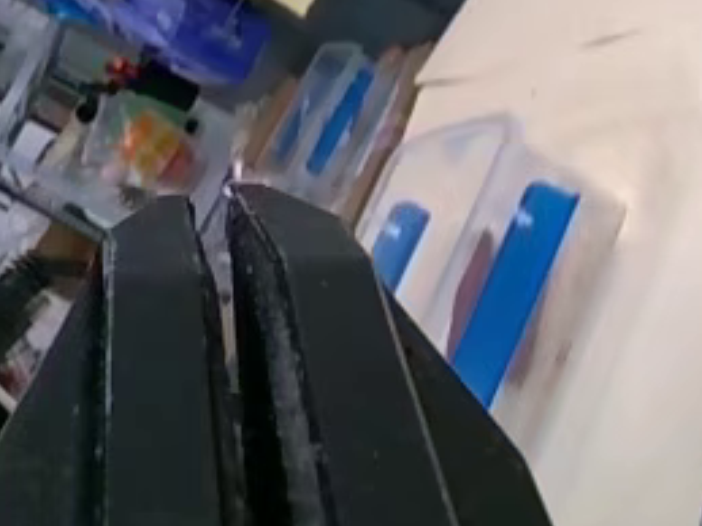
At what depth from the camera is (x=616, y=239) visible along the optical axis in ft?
1.621

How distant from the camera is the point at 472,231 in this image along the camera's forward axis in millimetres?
462

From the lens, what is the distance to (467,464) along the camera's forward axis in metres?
0.068

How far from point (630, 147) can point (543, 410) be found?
134mm

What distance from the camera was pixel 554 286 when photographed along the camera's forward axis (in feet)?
1.524

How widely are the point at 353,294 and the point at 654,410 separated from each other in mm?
365

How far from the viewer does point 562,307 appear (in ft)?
1.545

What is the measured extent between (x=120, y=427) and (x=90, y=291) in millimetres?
15

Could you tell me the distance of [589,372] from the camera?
0.471 m

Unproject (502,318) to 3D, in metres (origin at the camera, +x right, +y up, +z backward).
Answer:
(0.059, -0.021, -0.453)

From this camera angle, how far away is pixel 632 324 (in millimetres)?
458

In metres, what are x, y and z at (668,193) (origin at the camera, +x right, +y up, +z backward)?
(0.132, 0.031, -0.479)

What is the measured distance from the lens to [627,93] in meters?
0.546

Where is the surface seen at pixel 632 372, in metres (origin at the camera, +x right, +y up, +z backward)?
(0.107, -0.041, -0.445)

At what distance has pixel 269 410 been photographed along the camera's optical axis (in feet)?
0.247
